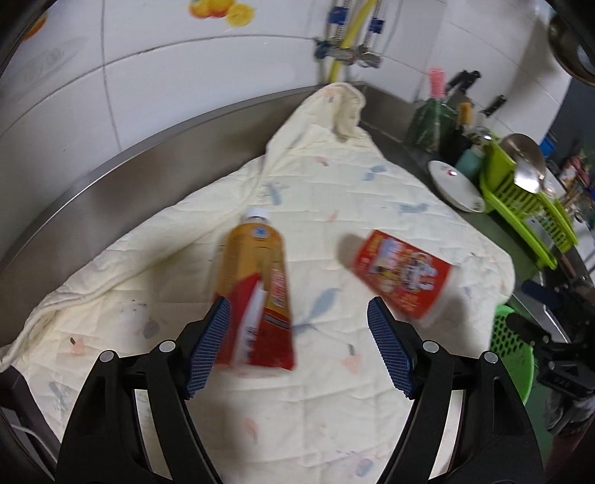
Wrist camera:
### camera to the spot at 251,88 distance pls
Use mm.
289 millimetres

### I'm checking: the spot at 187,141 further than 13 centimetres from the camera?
yes

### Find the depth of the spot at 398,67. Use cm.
45 centimetres

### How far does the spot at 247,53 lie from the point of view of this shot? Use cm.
23 centimetres

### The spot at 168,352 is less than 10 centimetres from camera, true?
yes

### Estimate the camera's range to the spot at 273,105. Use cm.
33 centimetres

